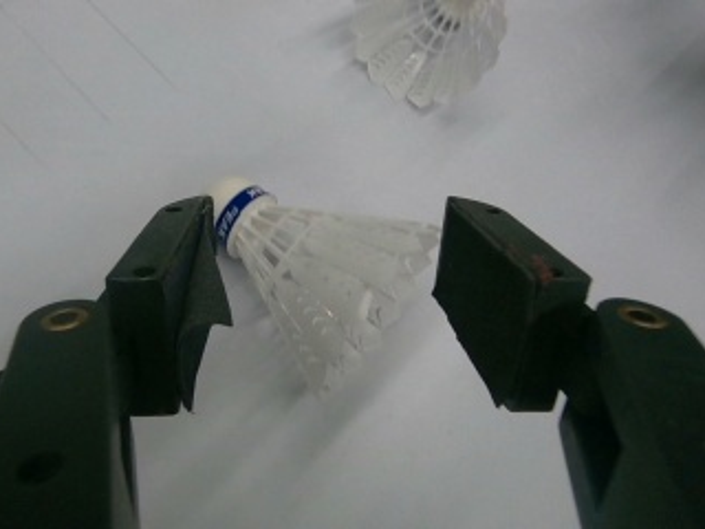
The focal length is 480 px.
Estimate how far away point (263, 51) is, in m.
0.213
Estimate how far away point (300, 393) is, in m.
0.167
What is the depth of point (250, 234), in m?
0.156
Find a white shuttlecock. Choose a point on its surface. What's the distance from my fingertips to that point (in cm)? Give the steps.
Where the fingertips would meet: at (325, 244), depth ≈ 10.8 cm
White shuttlecock: at (428, 40), depth ≈ 23.4 cm
Forward = object depth - fingertip depth = 23.4 - 10.8 = 12.6 cm
Right of the fingertips ≈ 5.6 cm
Down from the fingertips ≈ -10.5 cm
Distance = √(forward² + right² + down²) = √(12.6² + 5.6² + (-10.5)²) = 17.3 cm
